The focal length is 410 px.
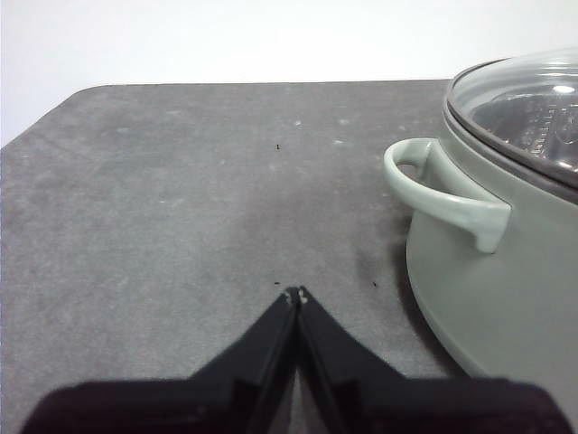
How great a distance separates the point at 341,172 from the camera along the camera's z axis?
0.45 metres

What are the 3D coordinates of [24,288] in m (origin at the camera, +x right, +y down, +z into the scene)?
(-0.198, 0.052, 0.302)

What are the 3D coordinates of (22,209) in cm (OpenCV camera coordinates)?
(-26.0, -0.8, 39.1)

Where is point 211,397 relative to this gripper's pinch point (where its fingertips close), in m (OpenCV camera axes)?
(-0.011, -0.003, -0.078)

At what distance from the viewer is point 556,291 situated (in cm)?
16.3

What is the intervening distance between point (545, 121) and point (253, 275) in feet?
0.77

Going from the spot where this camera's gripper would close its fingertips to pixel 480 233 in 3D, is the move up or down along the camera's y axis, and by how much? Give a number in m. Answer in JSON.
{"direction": "up", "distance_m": 0.020}

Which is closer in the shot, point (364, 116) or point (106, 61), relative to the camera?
point (364, 116)

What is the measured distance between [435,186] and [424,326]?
0.10m

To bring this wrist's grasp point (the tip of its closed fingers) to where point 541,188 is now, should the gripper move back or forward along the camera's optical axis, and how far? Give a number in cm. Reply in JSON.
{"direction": "forward", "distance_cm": 2.3}

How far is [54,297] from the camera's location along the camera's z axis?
0.29 meters

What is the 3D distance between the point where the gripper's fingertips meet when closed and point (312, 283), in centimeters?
17.4

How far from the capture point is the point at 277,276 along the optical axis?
31.2 cm

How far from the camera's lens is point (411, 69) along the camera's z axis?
2.410ft

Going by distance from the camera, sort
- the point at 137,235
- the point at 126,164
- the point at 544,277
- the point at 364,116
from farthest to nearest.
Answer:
the point at 364,116 > the point at 126,164 > the point at 137,235 > the point at 544,277

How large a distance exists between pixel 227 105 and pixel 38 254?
377 millimetres

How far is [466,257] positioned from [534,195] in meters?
0.05

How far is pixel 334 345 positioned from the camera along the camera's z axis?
0.09 m

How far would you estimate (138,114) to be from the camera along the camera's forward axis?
1.980ft

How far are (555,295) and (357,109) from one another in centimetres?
49.1

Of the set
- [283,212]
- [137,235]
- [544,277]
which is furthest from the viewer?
[283,212]

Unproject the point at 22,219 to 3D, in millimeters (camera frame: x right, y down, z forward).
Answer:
(-251, 1, 377)

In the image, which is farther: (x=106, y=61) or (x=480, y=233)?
(x=106, y=61)

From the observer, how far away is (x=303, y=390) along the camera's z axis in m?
0.11

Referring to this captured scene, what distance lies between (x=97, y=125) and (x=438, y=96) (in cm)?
51.5

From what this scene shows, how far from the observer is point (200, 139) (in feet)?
1.73

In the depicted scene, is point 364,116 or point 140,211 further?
point 364,116
